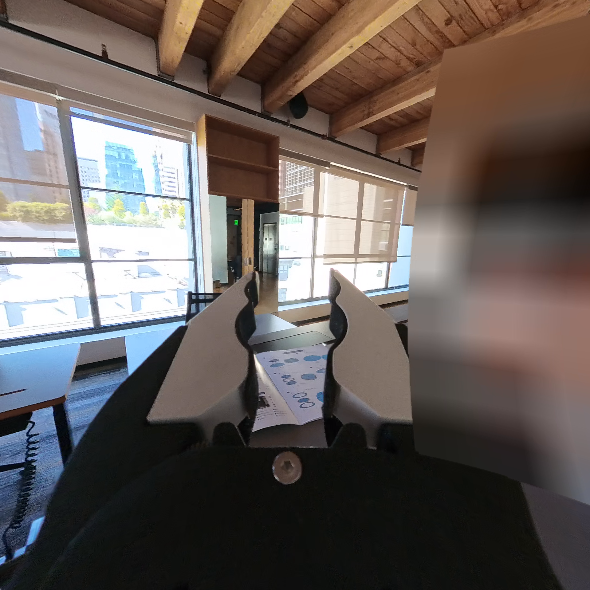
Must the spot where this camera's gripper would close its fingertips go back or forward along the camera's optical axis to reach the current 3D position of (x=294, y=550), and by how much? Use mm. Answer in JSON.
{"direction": "back", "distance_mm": 113}

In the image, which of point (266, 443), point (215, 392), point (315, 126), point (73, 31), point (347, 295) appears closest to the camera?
point (215, 392)

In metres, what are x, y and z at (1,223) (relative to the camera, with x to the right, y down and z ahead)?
(-2.844, -0.693, 2.400)

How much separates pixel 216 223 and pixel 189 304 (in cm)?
113.5

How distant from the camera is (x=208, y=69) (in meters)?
2.825

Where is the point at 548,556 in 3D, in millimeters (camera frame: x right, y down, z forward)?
(261, 269, 254)

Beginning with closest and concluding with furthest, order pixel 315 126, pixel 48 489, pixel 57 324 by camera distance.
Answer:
1. pixel 48 489
2. pixel 57 324
3. pixel 315 126

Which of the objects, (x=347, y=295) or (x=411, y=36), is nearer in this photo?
(x=347, y=295)

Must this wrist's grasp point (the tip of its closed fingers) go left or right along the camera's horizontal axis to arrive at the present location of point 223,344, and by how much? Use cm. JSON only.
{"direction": "left", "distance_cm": 2.4}

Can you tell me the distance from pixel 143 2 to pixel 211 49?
0.663 m

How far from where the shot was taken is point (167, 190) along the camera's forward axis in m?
3.145

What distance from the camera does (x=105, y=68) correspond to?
7.822 ft

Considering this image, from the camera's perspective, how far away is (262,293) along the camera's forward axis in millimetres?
3521

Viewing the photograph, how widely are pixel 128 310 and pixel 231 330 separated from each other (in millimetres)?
3751

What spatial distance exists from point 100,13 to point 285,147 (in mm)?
2159

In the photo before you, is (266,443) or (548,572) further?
(266,443)

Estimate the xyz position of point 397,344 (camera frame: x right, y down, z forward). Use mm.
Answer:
(35, 17, 84)

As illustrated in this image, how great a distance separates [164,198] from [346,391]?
3.724 metres

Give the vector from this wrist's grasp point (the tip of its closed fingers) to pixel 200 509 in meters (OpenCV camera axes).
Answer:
(-0.016, 0.053, -0.108)

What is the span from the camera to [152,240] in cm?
317.8

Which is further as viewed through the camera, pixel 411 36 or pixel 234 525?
pixel 411 36

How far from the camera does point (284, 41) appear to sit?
2.515m

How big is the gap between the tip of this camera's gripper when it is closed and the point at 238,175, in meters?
3.556

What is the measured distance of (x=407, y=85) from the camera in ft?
9.622

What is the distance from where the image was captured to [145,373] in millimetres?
75

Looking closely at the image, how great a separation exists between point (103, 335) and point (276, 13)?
3524 mm

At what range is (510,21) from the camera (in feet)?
7.049
